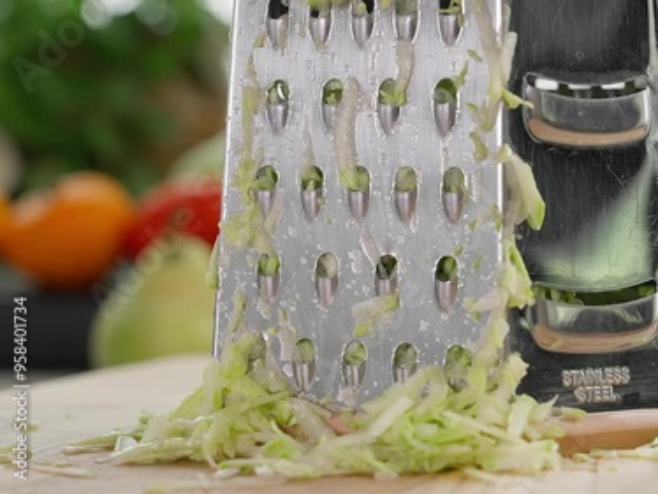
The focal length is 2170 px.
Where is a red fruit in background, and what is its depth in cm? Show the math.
Location: (176, 213)
Edges: (125, 238), (222, 194)
Apparent size = √((222 − 125)² + (238 − 194)²) = 107 px
True size ≈ 5.1 cm
Distance = focal length × true size ÷ apparent size = 2170 × 5.1 ÷ 107 = 103.4 cm
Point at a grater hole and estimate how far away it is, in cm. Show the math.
Location: (445, 106)
Edges: (444, 136), (447, 78)
Apparent size = √((447 − 444)² + (136 − 78)²) = 58 px
True size ≈ 1.8 cm
Distance = focal length × true size ÷ apparent size = 2170 × 1.8 ÷ 58 = 67.3 cm
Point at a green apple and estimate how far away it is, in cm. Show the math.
Location: (157, 306)
Edges: (101, 366), (208, 248)
Apparent size = √((208 − 101)² + (366 − 248)²) = 159 px
True size ≈ 6.9 cm
Distance = focal length × true size ÷ apparent size = 2170 × 6.9 ÷ 159 = 94.2 cm
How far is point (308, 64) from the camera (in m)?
0.674
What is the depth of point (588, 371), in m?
0.667
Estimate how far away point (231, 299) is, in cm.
68.4
